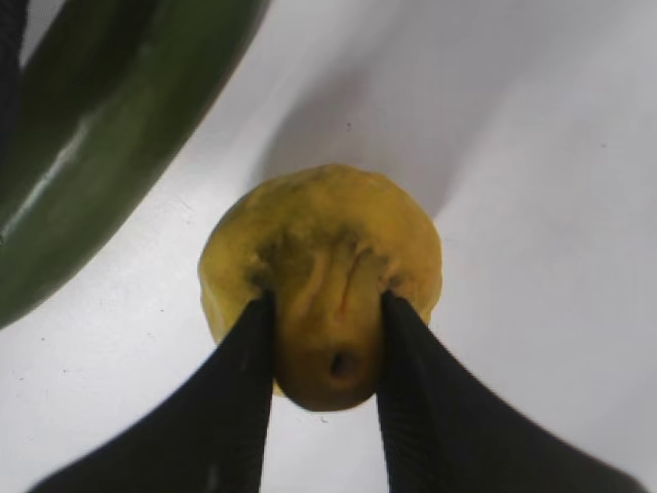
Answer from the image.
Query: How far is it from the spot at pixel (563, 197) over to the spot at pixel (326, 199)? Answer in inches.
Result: ~4.6 inches
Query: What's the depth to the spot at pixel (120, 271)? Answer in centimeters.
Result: ~19.8 centimeters
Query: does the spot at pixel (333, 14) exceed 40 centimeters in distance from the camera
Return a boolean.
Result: false
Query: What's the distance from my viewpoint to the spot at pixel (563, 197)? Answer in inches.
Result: ~7.7 inches
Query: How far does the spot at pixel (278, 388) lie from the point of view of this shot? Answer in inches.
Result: ~4.4 inches
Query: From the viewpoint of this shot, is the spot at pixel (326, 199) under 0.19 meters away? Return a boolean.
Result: true
